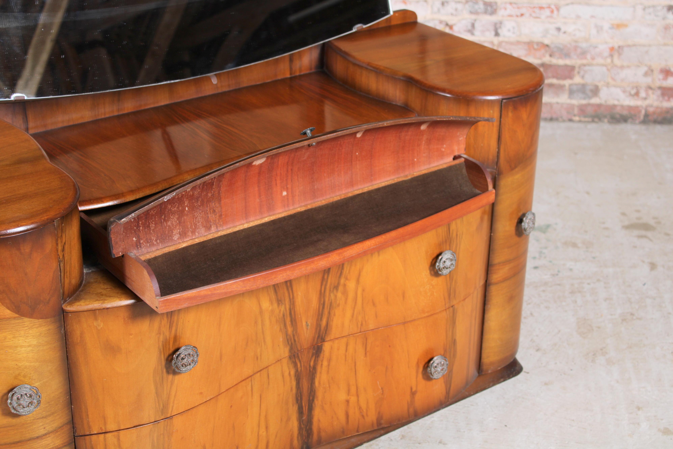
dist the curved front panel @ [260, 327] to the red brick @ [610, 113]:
2.0 meters.
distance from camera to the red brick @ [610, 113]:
3.5 meters.
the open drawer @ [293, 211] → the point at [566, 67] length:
1.8 meters.
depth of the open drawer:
1.9 meters.
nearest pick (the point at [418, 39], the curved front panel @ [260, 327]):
The curved front panel @ [260, 327].
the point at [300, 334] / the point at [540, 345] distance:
0.7 meters.
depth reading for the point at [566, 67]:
3.4 meters.
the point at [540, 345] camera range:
2.4 meters.
